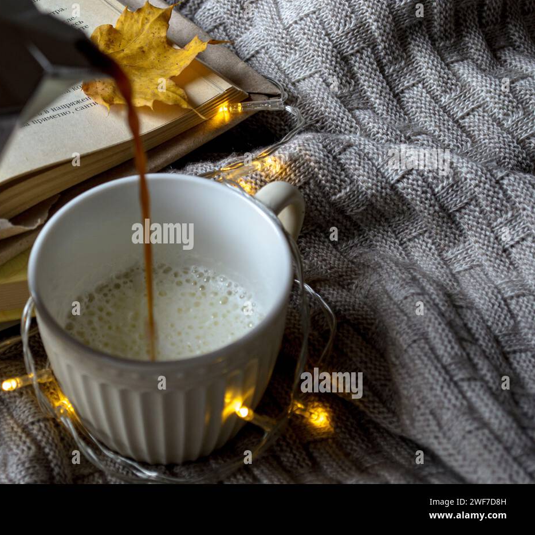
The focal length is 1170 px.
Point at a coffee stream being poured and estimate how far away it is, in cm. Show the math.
Position in the image: (143, 190)
Edges: (114, 63), (154, 358)
Size in pixels = sqrt((154 - 114)**2 + (358 - 63)**2) = 298 px
True size ~ 10.2 cm
Depth = focal length * true size / size in pixels = 1170 * 10.2 / 298 = 40.0 cm
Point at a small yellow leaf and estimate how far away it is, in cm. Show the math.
Position in the image: (143, 58)
Edges: (93, 98), (197, 37)
Size in pixels = sqrt((197 - 93)**2 + (98 - 37)**2) = 121 px
True size ~ 5.3 cm
Depth = focal length * true size / size in pixels = 1170 * 5.3 / 121 = 51.2 cm
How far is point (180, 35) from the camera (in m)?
0.537
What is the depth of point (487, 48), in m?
0.541
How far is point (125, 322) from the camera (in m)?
0.442
